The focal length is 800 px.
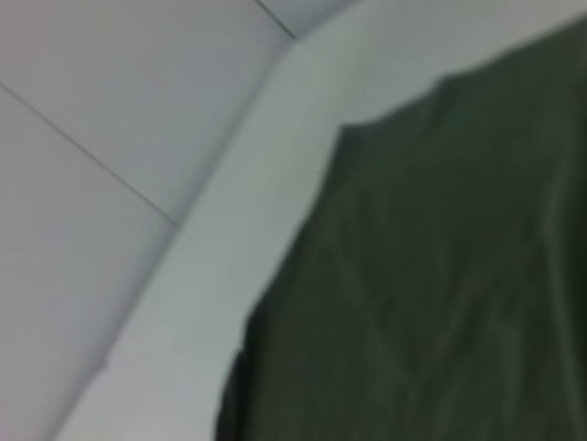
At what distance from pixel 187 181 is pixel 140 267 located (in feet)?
0.487

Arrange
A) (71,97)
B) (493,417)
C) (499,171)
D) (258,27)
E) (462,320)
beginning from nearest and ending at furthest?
(493,417) < (462,320) < (499,171) < (71,97) < (258,27)

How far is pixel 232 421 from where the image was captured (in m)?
0.607

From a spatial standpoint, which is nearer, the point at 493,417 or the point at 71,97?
the point at 493,417

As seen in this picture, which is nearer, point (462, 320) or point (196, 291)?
point (462, 320)

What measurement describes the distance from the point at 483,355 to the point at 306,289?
244 millimetres

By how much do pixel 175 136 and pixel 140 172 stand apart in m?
0.081

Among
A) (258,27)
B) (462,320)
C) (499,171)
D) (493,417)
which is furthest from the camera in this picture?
(258,27)

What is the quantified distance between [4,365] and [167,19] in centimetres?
53.7

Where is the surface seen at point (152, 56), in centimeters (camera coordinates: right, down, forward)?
(-19.8, -23.0, 114.4)

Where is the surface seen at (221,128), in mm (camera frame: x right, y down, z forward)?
(-107, -136, 1198)

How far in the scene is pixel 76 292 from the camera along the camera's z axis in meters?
1.000

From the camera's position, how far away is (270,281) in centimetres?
73.8

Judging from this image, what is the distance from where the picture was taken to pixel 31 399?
93.5cm

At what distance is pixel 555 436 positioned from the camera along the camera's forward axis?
1.245 feet

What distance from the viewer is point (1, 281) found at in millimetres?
944

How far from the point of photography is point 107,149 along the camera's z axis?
1.069m

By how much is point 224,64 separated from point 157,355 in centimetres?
53.2

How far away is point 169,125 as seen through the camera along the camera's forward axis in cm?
114.1

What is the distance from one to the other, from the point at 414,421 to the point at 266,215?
1.435 feet

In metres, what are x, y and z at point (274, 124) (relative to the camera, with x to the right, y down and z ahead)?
(-0.025, -0.127, 1.073)

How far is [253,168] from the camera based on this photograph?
101.6cm
